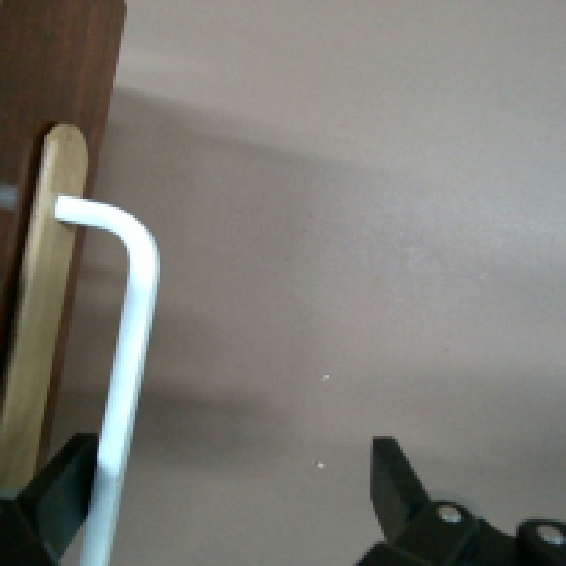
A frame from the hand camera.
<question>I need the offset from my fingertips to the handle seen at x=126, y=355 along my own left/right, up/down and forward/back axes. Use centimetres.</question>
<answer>left: 2.8 cm, up: 4.6 cm, back: 3.3 cm</answer>
